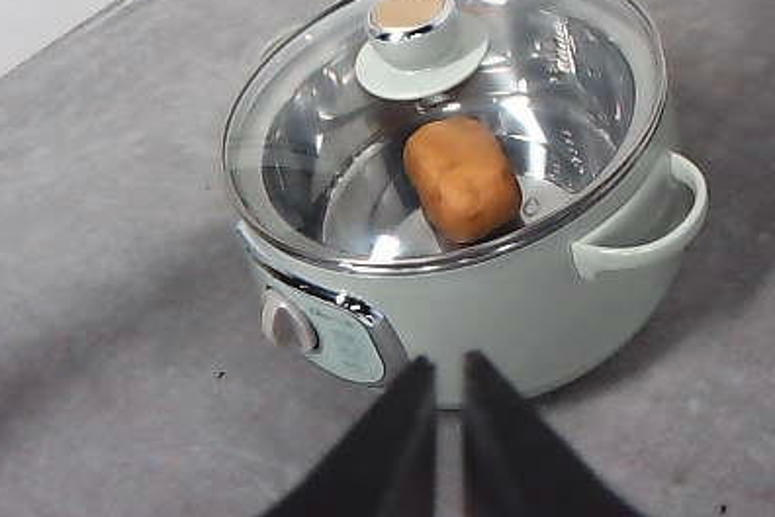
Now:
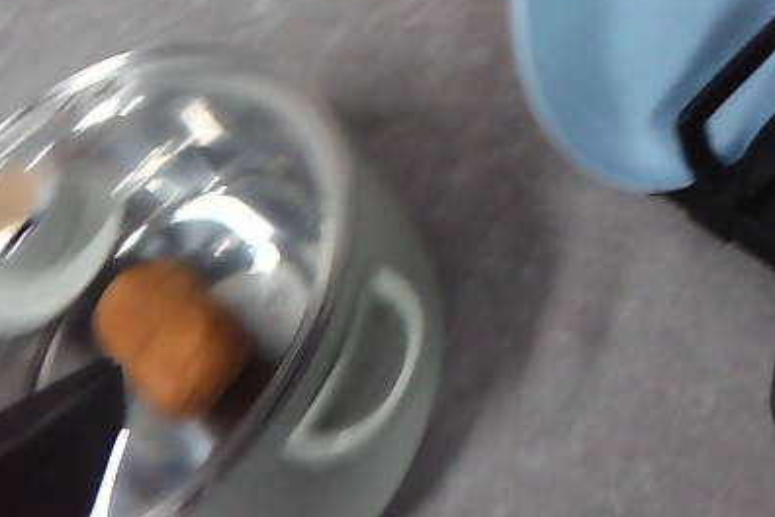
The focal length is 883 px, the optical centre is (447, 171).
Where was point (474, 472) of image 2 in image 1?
[677, 372]
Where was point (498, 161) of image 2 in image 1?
[753, 147]
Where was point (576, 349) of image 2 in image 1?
out of view
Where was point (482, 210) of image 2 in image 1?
[730, 180]
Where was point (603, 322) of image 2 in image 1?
out of view
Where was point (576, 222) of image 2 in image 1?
out of view
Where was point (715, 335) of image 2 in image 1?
out of view
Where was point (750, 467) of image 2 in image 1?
out of view
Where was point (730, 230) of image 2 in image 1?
out of view
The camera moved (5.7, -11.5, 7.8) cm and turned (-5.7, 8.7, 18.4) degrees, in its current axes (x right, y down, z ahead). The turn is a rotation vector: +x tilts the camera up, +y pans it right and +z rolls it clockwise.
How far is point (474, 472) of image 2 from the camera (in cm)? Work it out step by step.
In image 1: (677, 372)
Lens distortion: small
With the camera's turn undone = (677, 372) rotated by (5.7, -8.7, -18.4) degrees = (573, 220)
Parallax in y = 220 - 472 = -252 px
Pixels from centre = 220 - 171 = 49 px
Depth = (focal length · move down - pixels from centre · move ahead) / parallax = (883 · (-11.5) - 49 · 7.8) / (-252) = (-10154.5 - 382.2) / (-252) = -10536.7 / (-252) = 41.8 cm
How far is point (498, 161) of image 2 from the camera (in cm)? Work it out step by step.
In image 1: (753, 147)
Lens distortion: small
With the camera's turn undone = (753, 147) rotated by (5.7, -8.7, -18.4) degrees = (578, -10)
Parallax in y = -10 - 161 = -171 px
Pixels from centre = -10 - 171 = -181 px
Depth = (focal length · move down - pixels from centre · move ahead) / parallax = (883 · (-11.5) - (-181) · 7.8) / (-171) = (-10154.5 - (-1411.8)) / (-171) = -8742.7 / (-171) = 51.1 cm
